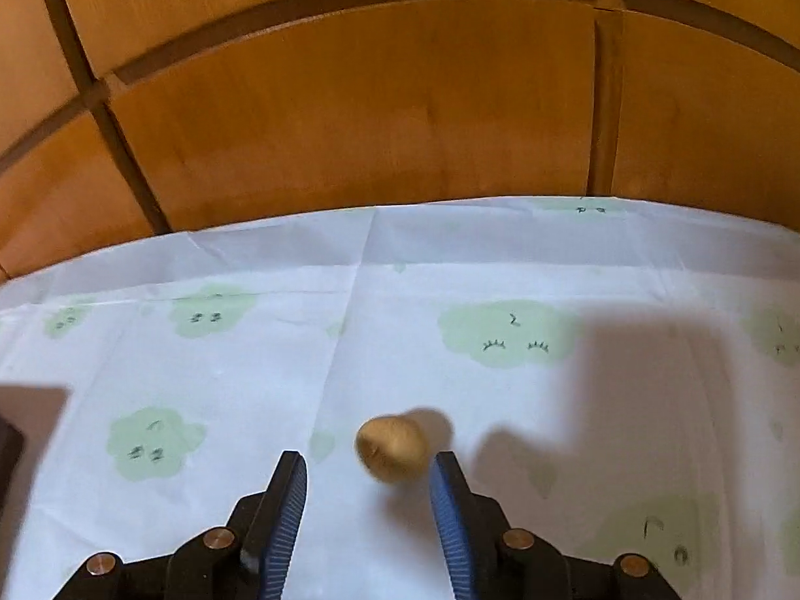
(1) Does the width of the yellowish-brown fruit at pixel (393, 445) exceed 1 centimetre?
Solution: yes
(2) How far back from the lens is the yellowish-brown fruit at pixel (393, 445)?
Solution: 14.5 centimetres
